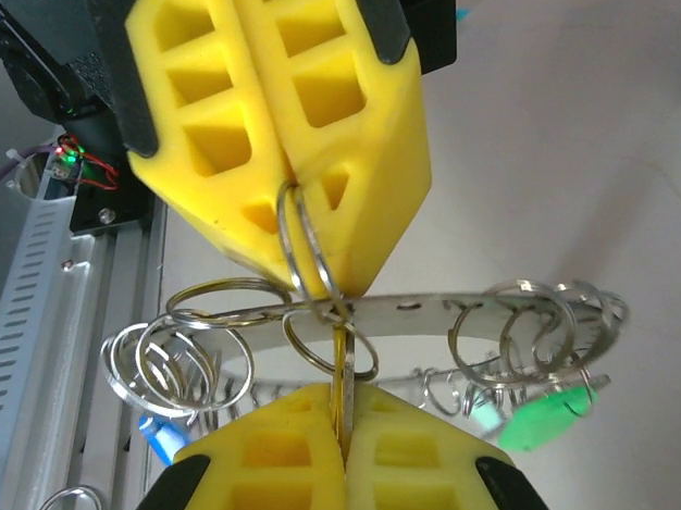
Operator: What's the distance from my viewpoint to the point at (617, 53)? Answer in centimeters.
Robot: 43.6
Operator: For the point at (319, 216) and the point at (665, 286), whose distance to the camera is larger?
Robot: point at (665, 286)
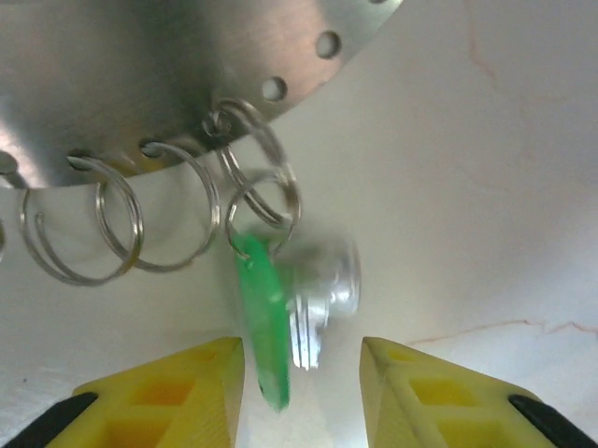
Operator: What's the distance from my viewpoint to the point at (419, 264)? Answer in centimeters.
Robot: 10.0
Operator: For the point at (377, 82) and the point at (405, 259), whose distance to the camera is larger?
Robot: point at (405, 259)
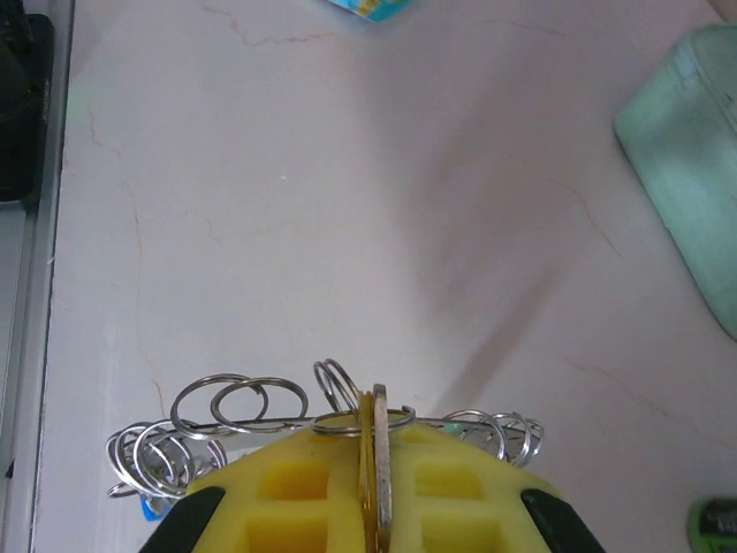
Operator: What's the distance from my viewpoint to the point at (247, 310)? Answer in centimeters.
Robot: 30.8
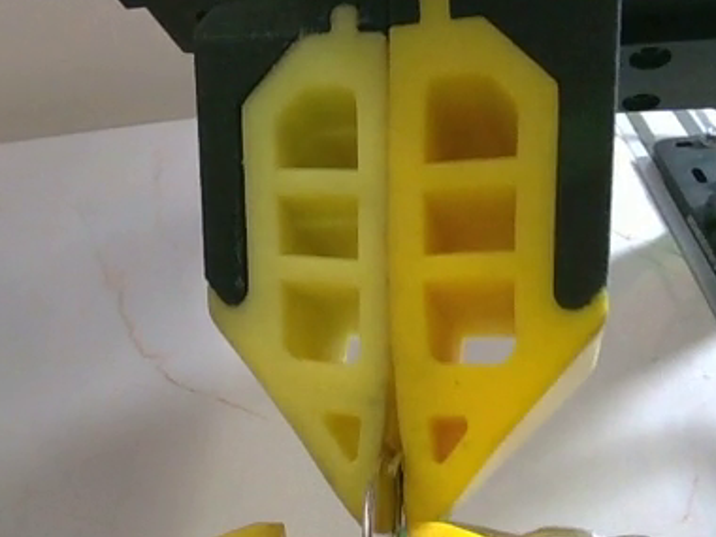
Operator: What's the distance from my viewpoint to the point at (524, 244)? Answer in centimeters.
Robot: 8.6
